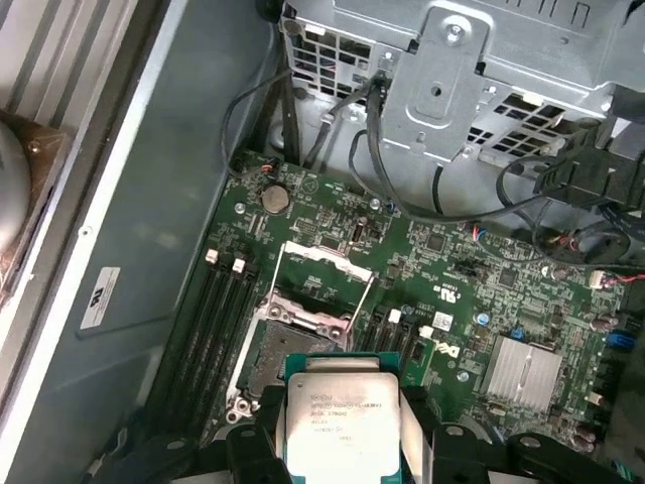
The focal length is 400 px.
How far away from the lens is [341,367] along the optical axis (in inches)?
6.20

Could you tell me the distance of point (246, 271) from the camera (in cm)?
28.5

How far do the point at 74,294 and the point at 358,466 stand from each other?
12.6 cm

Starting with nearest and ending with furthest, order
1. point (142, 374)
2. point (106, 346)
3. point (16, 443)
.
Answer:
1. point (16, 443)
2. point (106, 346)
3. point (142, 374)

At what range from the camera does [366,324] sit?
0.957 feet

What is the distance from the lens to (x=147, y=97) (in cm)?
15.3

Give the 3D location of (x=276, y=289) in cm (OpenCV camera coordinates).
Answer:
(-3.2, 3.2, 29.4)

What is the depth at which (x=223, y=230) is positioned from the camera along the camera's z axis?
0.299 meters

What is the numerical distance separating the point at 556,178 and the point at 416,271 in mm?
109

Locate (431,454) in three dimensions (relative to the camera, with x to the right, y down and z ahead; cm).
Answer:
(2.8, 5.3, 10.0)

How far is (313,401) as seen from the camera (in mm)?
153

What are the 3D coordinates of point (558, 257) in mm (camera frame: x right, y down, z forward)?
(174, 8, 289)

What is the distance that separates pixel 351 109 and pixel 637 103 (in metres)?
0.180

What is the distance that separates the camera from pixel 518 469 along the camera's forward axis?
101mm

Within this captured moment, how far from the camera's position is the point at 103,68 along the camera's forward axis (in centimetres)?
33.2

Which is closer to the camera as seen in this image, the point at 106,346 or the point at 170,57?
the point at 170,57

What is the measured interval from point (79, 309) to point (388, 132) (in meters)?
0.175

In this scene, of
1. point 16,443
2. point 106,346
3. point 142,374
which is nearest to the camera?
point 16,443

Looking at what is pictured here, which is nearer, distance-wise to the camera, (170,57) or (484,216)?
(170,57)

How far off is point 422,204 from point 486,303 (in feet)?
0.286

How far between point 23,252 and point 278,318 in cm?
21.8

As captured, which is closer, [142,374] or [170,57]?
[170,57]

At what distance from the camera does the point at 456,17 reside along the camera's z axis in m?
0.223
